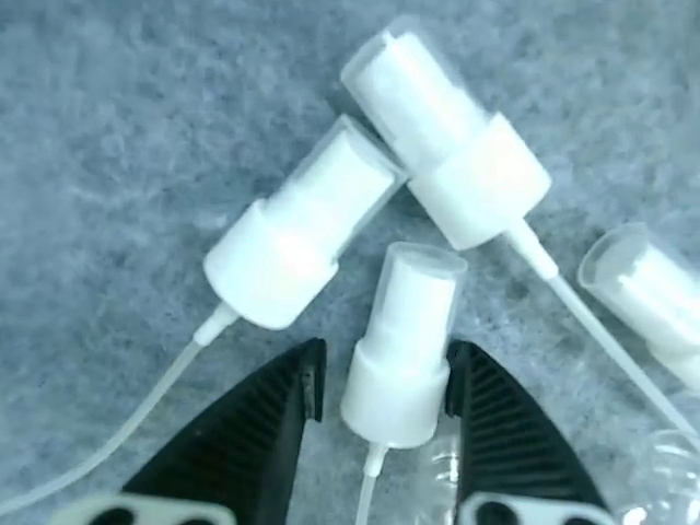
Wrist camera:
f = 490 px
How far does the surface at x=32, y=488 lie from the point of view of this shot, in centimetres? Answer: Looks like 13.6 cm.
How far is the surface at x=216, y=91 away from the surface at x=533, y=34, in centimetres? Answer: That's roughly 6.5 cm.
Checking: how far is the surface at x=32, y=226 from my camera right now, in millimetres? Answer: Estimated at 111 mm.
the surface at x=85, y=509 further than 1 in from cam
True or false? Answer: True.
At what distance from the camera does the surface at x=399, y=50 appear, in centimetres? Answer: It's about 8.5 cm away.
